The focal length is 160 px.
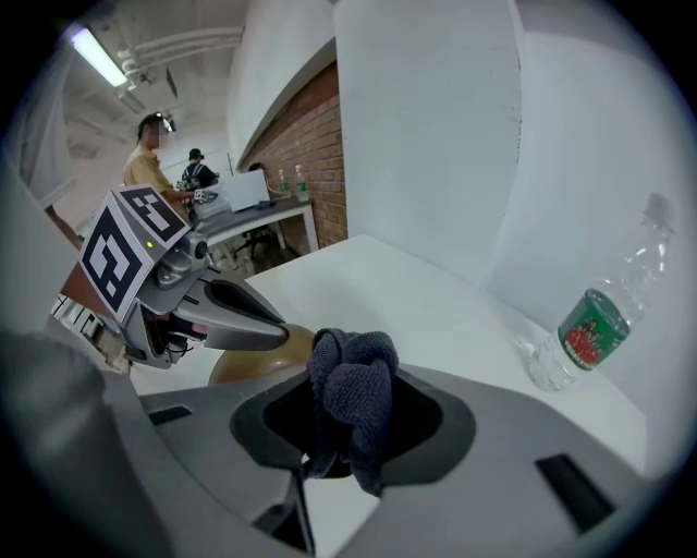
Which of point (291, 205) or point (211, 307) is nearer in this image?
point (211, 307)

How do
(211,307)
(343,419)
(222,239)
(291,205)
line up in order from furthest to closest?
(291,205), (222,239), (211,307), (343,419)

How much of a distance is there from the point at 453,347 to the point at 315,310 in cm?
20.6

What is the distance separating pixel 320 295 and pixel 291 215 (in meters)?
0.950

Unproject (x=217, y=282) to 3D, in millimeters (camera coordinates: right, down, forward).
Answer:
(-158, 6, 160)

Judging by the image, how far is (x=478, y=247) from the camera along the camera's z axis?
0.246 meters

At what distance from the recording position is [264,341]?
0.491 feet

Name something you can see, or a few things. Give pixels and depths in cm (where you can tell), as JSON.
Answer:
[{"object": "clear plastic water bottle", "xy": [594, 317]}, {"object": "bowl", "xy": [252, 361]}, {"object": "dark blue cloth", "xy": [354, 398], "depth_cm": 6.9}]

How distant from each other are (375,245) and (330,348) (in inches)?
13.61

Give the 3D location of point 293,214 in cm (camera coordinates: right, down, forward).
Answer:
(-40.3, -43.1, 103.9)

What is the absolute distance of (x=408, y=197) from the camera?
315 mm

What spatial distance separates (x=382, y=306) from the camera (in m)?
0.253

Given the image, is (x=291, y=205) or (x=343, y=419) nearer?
(x=343, y=419)

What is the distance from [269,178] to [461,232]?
7.045ft

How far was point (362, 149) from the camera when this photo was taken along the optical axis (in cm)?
33.9

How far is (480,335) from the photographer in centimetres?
19.6

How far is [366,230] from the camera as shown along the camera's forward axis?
464mm

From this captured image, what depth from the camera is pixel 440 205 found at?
27.0 cm
